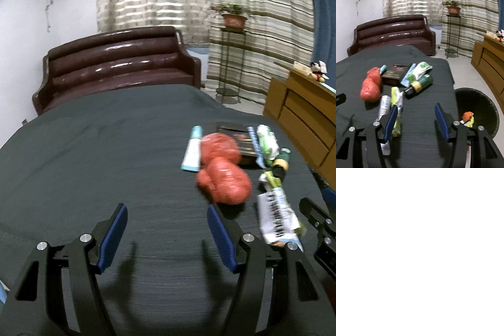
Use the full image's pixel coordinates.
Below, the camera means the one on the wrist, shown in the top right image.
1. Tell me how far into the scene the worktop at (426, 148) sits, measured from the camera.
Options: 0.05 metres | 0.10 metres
0.10 metres
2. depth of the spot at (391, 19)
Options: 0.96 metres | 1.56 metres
1.56 metres
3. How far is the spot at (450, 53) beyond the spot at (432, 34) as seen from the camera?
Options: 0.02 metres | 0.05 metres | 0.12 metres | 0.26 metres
0.26 metres
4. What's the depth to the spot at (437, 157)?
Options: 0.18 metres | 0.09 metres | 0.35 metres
0.09 metres
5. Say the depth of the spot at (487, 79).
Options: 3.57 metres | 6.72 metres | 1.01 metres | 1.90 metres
1.01 metres
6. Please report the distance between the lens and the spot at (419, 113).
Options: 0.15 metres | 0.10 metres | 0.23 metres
0.15 metres
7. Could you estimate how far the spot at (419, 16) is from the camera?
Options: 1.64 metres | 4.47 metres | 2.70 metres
1.64 metres
